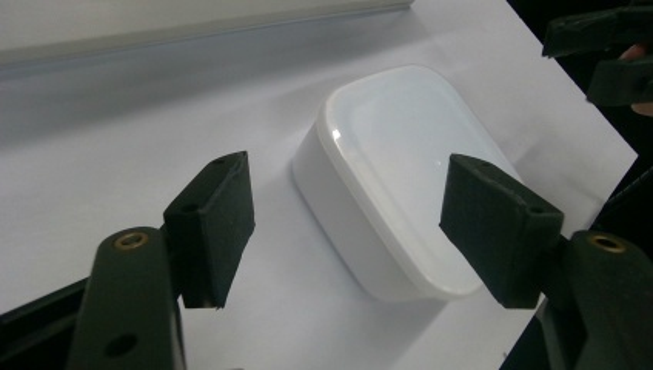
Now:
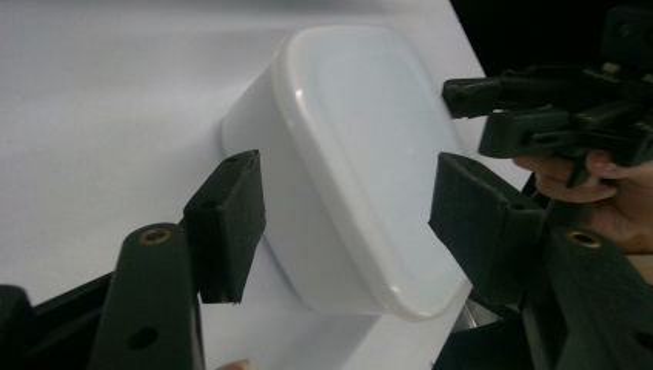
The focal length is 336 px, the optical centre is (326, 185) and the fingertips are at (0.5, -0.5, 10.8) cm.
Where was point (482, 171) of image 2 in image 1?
[498, 174]
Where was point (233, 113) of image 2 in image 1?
[299, 152]
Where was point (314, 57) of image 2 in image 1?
[346, 102]
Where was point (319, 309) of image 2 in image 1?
[382, 298]
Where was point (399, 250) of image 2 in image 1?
[430, 245]
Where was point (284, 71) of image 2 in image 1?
[323, 117]
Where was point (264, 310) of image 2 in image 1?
[335, 302]
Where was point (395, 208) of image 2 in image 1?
[424, 212]
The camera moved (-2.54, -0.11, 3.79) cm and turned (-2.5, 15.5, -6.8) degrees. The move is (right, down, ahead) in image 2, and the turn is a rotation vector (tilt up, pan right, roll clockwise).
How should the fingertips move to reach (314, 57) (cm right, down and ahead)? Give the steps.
Match in image 1: (346, 102)
Lens distortion: small
Without the rotation = (346, 102) rotated by (2.5, -15.5, 6.8) degrees = (265, 82)
Disparity in x = 265 - 314 = -49 px
Pixels from centre = 265 - 326 = -61 px
Depth = (focal length * move right - pixels from centre * move ahead) / disparity = (336 * (-2.54) - (-61) * 3.79) / (-49) = (-853.44 - (-231.19)) / (-49) = -622.25 / (-49) = 12.7 cm
Right of the camera = (x - centre x) * depth / focal length = (314 - 326) * 12.7 / 336 = -0.5 cm
Down from the camera = (y - centre y) * depth / focal length = (57 - 185) * 12.7 / 336 = -4.8 cm
From the fingertips = (right, down, depth) - fingertips = (-0.5, -4.8, 12.7) - (0.5, -0.5, 10.8) = (-1.0, -4.3, 1.9) cm
Between the fingers? no
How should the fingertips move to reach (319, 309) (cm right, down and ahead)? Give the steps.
Match in image 1: (382, 298)
Lens distortion: small
Without the rotation = (382, 298) rotated by (2.5, -15.5, 6.8) degrees = (278, 282)
Disparity in x = 278 - 319 = -41 px
Pixels from centre = 278 - 326 = -48 px
Depth = (focal length * move right - pixels from centre * move ahead) / disparity = (336 * (-2.54) - (-48) * 3.79) / (-41) = (-853.44 - (-181.92)) / (-41) = -671.52 / (-41) = 16.4 cm
Right of the camera = (x - centre x) * depth / focal length = (319 - 326) * 16.4 / 336 = -0.3 cm
Down from the camera = (y - centre y) * depth / focal length = (309 - 185) * 16.4 / 336 = 6.1 cm
From the fingertips = (right, down, depth) - fingertips = (-0.3, 6.1, 16.4) - (0.5, -0.5, 10.8) = (-0.8, 6.6, 5.6) cm
Between the fingers? no
